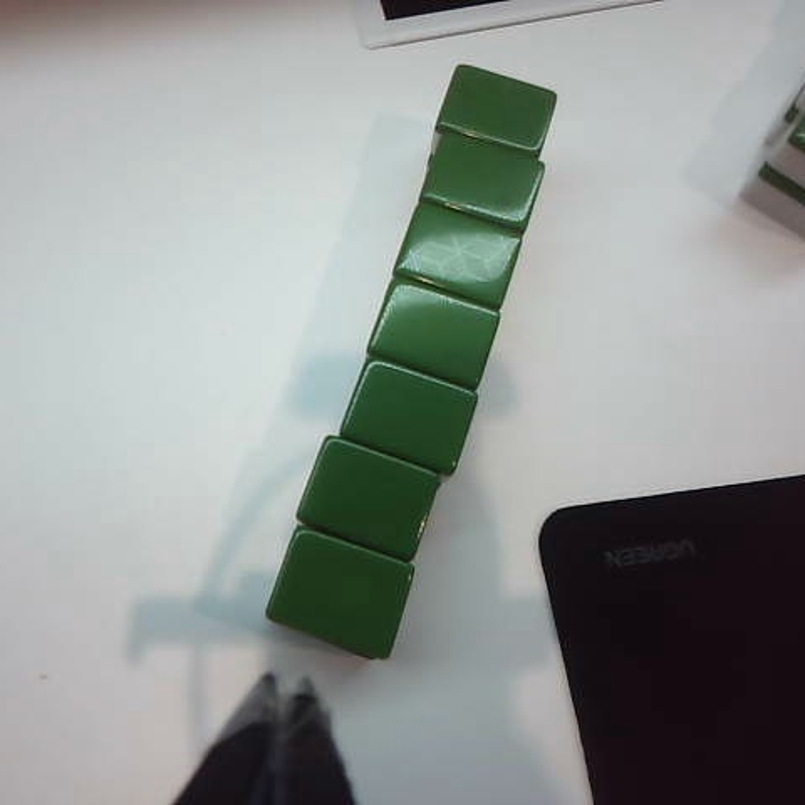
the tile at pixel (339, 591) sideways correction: 0.2 cm right.
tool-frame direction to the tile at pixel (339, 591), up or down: Down.
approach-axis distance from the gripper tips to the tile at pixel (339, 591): 12.9 cm.
